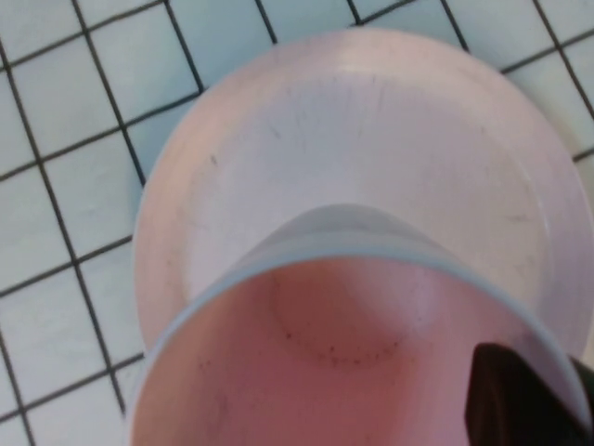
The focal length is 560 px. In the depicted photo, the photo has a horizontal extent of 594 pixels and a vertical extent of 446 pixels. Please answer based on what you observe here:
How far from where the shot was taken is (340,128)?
0.832 ft

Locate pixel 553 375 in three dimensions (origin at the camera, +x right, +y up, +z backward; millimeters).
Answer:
(45, -25, -97)

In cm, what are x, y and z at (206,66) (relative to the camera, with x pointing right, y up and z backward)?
(-3.9, 7.7, -26.5)

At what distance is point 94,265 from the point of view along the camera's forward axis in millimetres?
255

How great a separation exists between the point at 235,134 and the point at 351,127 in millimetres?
53

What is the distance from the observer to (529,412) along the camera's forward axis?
0.272 ft

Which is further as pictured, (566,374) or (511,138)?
(511,138)

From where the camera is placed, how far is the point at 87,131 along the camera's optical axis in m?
0.264

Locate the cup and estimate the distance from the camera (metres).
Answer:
[343, 353], 0.219 metres

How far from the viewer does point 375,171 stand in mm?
251

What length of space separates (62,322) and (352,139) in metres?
0.154

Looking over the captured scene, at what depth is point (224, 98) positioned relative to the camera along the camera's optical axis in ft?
0.823

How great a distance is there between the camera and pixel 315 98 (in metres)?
0.255

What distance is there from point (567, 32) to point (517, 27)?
0.073 ft

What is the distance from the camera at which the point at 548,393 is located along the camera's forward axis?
0.090 metres

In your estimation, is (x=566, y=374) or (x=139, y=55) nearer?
(x=566, y=374)

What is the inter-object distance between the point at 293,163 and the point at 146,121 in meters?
0.073

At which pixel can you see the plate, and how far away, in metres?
[372, 131], 0.253 metres
